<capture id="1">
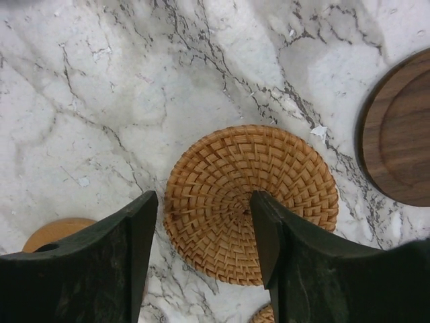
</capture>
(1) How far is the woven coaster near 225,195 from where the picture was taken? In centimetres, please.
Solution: 16.1
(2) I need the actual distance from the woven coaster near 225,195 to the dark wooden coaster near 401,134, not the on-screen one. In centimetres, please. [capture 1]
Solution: 10.4
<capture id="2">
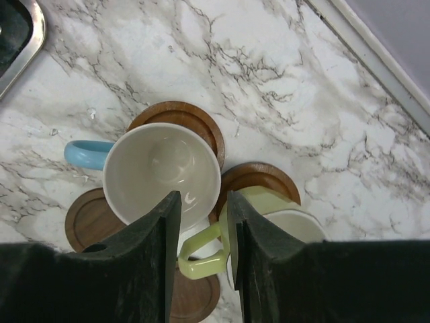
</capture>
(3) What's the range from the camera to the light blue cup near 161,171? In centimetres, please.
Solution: 29.0
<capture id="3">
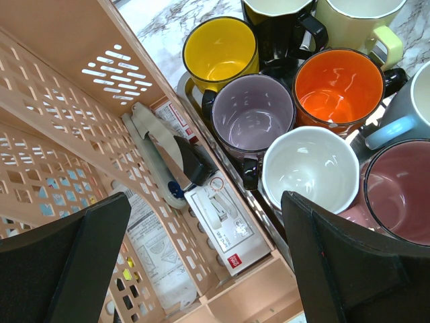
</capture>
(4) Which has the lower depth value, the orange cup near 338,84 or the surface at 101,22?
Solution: surface at 101,22
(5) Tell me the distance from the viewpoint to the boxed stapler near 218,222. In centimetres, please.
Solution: 30.4
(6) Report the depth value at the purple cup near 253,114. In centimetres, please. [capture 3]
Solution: 35.3
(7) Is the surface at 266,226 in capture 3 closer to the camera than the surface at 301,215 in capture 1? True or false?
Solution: False
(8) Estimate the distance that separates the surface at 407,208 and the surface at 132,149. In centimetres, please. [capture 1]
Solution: 17.3
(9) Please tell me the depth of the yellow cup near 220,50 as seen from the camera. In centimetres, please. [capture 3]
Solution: 35.5
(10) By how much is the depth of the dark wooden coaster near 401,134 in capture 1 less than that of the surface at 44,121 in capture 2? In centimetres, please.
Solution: 13.2
